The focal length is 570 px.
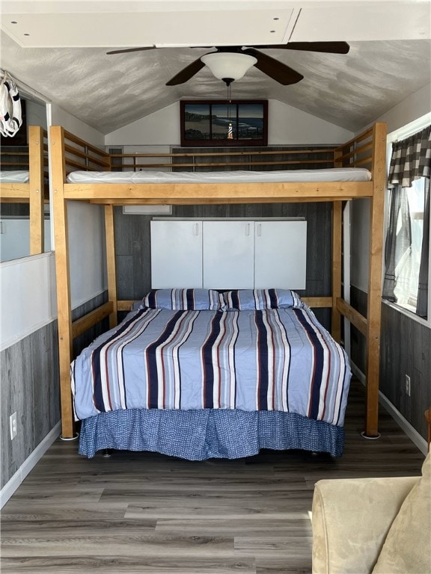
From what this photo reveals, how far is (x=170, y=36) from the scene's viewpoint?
219 cm

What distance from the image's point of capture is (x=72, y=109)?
4137 millimetres

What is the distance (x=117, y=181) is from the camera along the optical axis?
363 cm

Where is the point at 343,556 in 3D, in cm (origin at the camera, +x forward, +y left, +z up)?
(167, -37, -79)

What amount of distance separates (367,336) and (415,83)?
159 cm

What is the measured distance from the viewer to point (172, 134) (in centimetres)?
528

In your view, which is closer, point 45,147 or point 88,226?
point 45,147

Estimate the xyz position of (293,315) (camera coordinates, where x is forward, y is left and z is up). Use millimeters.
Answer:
(4359, -598, -220)

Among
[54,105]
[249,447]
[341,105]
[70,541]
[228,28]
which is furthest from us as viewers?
[341,105]

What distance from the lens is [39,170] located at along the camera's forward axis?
3.52m

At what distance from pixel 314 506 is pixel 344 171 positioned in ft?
7.74

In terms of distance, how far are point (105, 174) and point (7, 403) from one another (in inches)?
60.6

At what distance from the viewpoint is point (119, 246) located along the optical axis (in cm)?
546

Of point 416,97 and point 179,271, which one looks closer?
point 416,97

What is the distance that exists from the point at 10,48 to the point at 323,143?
126 inches

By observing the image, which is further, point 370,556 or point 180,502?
point 180,502

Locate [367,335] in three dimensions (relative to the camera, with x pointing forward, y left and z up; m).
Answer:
(3.71, -0.99, -0.32)

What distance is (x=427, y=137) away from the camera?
342cm

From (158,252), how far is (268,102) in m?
1.70

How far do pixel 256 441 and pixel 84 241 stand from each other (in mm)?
2300

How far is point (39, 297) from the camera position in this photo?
3498mm

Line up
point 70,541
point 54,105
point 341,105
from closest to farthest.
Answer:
point 70,541 → point 54,105 → point 341,105

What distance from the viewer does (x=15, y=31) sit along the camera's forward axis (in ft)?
7.04
